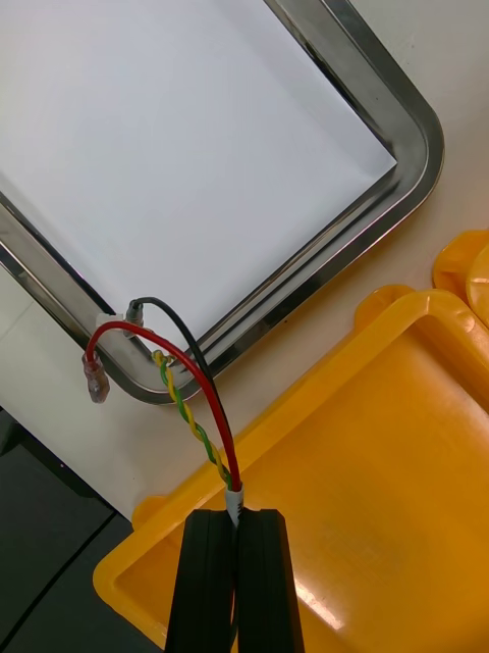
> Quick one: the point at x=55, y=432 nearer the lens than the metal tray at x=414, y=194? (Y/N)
N
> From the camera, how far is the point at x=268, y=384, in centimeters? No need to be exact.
approx. 30 centimeters
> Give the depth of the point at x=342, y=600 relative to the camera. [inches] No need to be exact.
approx. 13 inches
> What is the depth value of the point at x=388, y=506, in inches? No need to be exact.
approx. 12 inches
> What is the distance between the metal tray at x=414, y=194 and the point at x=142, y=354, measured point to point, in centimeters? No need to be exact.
approx. 21 centimeters
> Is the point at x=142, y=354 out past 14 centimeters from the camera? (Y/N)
Y
